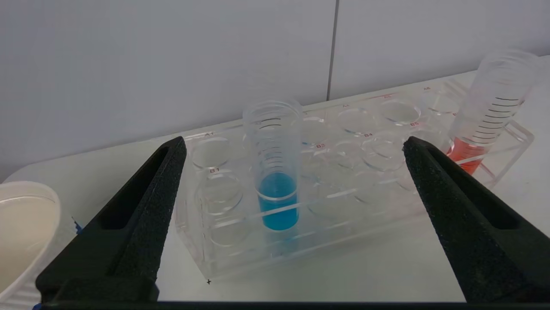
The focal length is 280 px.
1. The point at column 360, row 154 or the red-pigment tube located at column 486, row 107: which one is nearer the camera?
the red-pigment tube located at column 486, row 107
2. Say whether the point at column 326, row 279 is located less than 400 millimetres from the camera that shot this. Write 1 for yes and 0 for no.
1
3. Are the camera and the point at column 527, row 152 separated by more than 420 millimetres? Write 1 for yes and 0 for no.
0
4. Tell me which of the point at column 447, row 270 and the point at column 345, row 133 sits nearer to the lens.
the point at column 447, row 270
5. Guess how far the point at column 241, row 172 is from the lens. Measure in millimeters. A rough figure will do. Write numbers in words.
two hundred forty-two millimetres
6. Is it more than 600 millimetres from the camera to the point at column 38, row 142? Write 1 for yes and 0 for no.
0
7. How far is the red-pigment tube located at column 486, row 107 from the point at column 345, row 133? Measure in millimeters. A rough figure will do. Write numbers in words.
one hundred forty-three millimetres
